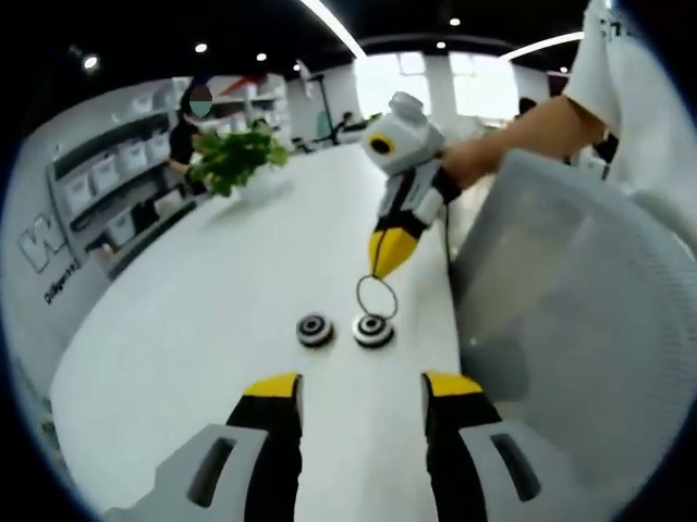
Q: Next: point (294, 129) or point (371, 70), which is closer to the camera? Reply in plain English.
A: Looks like point (371, 70).
Q: Give me the range from the camera to point (280, 353). Round it. Reply in plain English.
A: Roughly 0.25 m.
Q: how far between point (464, 399) and point (485, 149)
Round it. Reply in plain English.
A: It comes to 0.28 m.
Q: Point (333, 202) and point (464, 399): which of them is farther from the lens? Reply in plain English.
A: Probably point (333, 202).
Q: How far does the camera sit from point (485, 149)? Round it. Reply in plain English.
A: Around 0.23 m.
Q: How much distance lies between point (294, 129) and point (333, 202), point to point? Round it. Reply in plain English.
A: Approximately 4.92 m.
Q: Distance of point (329, 208) from the lens? Round it. Reply in plain English.
A: Roughly 0.57 m.
